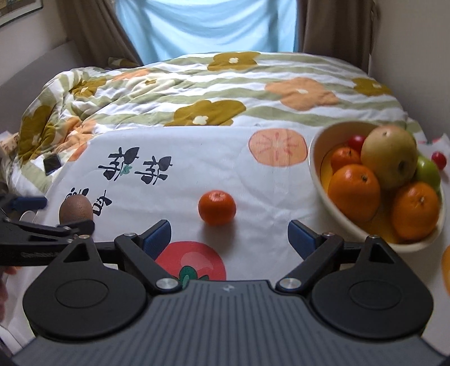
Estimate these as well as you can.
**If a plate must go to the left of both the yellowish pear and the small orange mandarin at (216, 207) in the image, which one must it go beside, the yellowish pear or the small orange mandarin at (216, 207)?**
the small orange mandarin

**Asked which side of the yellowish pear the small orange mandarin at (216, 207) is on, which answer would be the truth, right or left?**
left

